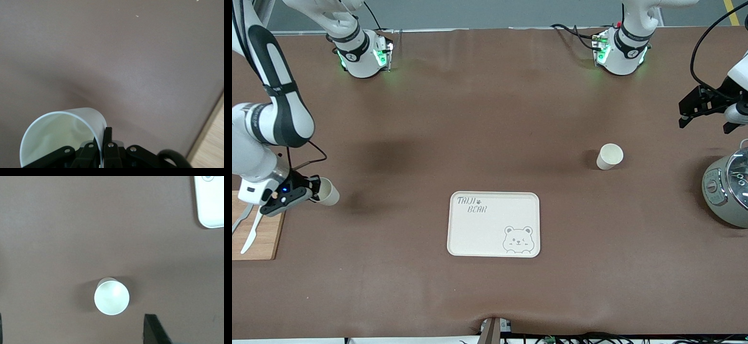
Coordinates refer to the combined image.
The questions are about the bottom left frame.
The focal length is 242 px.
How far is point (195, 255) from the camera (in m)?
0.610
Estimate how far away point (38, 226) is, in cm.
60.7
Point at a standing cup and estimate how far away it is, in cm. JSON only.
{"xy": [112, 297], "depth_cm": 52.9}
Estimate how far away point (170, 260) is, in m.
0.610
